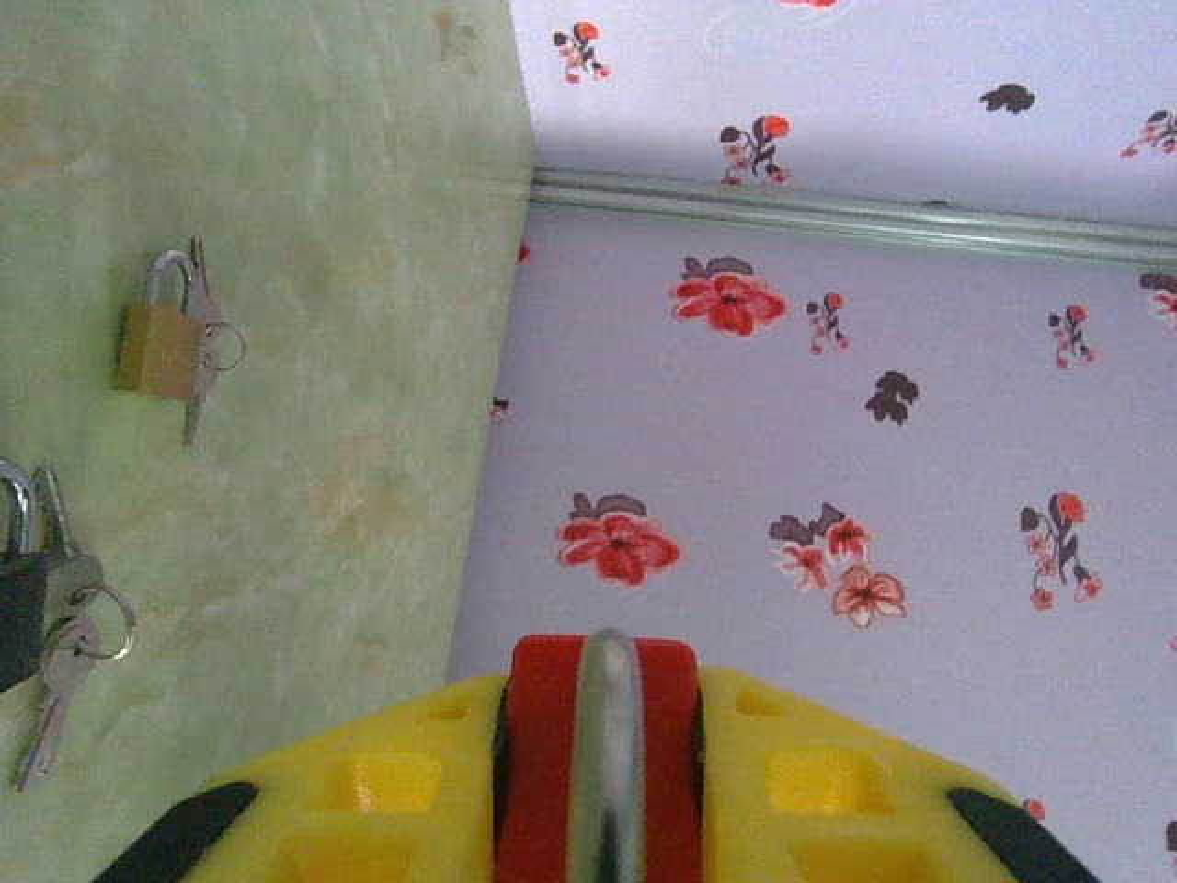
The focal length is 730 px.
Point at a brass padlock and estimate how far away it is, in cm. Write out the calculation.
Location: (160, 335)
Edges: (154, 394), (177, 250)
Size in pixels = √((177 - 154)² + (394 - 250)²) = 146 px
True size ≈ 4.2 cm
Depth = focal length · true size / size in pixels = 730 · 4.2 / 146 = 21.0 cm
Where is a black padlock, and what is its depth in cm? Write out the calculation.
Location: (22, 565)
Edges: (23, 473), (23, 679)
Size in pixels = 679 - 473 = 206 px
True size ≈ 4.6 cm
Depth = focal length · true size / size in pixels = 730 · 4.6 / 206 = 16.3 cm
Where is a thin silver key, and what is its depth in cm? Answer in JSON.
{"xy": [67, 666], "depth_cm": 18.5}
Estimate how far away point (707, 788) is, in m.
0.066
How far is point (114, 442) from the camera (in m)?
0.197
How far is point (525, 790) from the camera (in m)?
0.077
